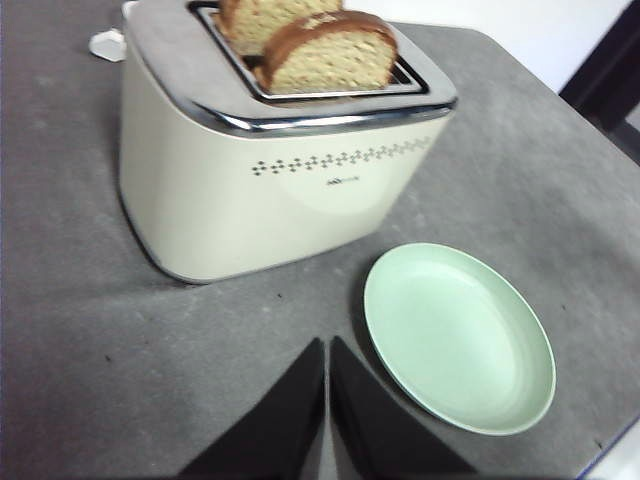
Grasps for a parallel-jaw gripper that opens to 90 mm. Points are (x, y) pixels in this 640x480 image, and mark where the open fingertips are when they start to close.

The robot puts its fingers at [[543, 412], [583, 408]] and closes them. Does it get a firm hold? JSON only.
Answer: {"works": false, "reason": "finger_hits_object"}

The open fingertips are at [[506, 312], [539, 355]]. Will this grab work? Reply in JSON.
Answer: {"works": false, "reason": "too_narrow"}

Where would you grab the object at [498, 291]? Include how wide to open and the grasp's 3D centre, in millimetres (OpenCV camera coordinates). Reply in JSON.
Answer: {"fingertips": [[375, 385], [431, 353]], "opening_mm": 73, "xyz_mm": [69, 115, 408]}

